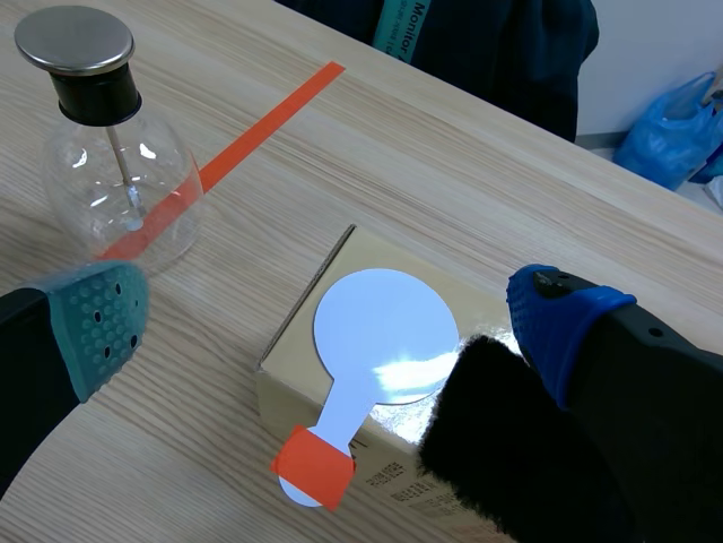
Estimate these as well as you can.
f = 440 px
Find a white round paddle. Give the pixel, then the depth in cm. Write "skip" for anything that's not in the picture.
(384, 334), 21.0 cm

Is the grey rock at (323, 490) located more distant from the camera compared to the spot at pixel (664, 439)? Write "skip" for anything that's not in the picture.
skip

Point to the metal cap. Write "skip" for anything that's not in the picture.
(73, 36)

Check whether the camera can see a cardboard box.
yes

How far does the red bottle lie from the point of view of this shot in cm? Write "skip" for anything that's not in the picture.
skip

